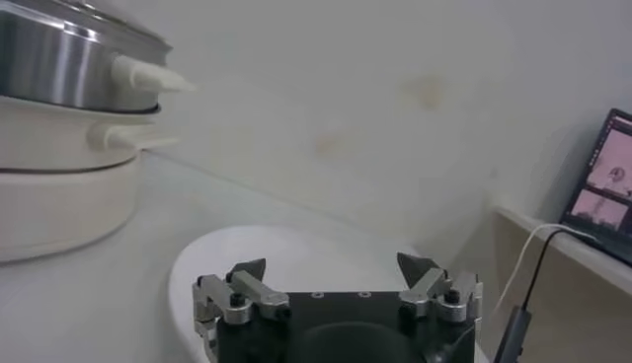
What distance separates the point at (144, 192) from the camera? Round it. Say it as you would aloud.
fifty centimetres
Straight-line distance, the point at (113, 327) to the point at (380, 163)? Round it. Say it as you would aloud.
fifty-five centimetres
The point at (380, 163) and the point at (42, 147): which of them is farther from the lens?
the point at (380, 163)
distance from camera to the point at (113, 327)? Round it. Say it as you would aloud.
twenty-six centimetres
I'm checking: the point at (444, 222) further than 200 centimetres from the camera? Answer yes or no.
no
How far into the scene is the point at (394, 347), counting from the camera? Round it. Say it as you would aloud.
thirteen centimetres
How much distance lies between the point at (42, 147) and the point at (444, 222), point to point? Round it. Say it as you would aloud.
sixty-nine centimetres
Let me know the depth of the point at (516, 162). Round it. Say it as you would aloud.
sixty-nine centimetres
